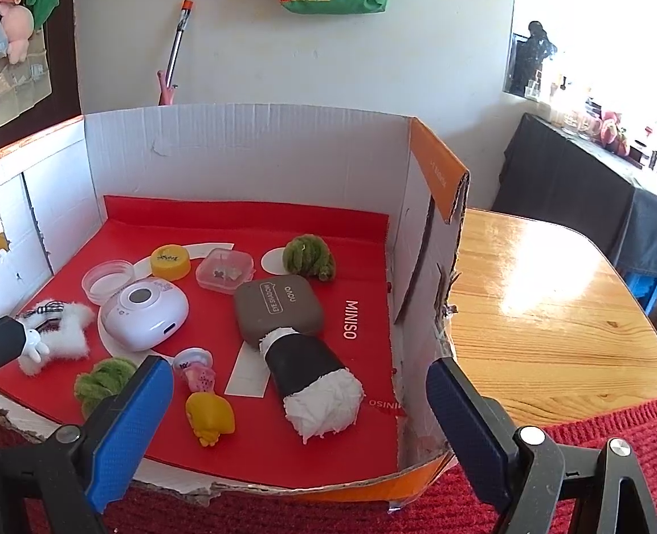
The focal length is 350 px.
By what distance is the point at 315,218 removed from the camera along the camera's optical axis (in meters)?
0.272

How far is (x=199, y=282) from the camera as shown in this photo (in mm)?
222

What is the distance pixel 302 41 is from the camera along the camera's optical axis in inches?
38.70

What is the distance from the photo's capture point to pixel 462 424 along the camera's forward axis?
0.084 m

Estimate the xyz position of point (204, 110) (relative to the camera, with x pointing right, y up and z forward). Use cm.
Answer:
(-9.1, 11.7, 23.3)

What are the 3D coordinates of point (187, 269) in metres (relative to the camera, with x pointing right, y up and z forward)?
(-0.099, -0.002, 0.235)

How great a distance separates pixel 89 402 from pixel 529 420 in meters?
0.228

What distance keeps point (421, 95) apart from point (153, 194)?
1.038m

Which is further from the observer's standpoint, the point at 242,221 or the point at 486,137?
the point at 486,137

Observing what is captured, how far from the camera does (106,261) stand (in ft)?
0.781

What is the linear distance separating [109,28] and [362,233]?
1438 mm

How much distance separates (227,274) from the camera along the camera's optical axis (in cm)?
22.3

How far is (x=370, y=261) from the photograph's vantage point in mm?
259

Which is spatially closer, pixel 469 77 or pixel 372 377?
pixel 372 377

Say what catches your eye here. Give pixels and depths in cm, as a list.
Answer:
- red sheet (244, 227): 27.9 cm
- cardboard box (244, 158): 25.1 cm
- brown case (278, 309): 19.1 cm
- green fuzzy ball (104, 379): 12.8 cm

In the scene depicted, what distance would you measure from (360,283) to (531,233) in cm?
23.8

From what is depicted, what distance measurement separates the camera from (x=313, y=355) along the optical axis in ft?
0.521

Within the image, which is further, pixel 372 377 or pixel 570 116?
pixel 570 116
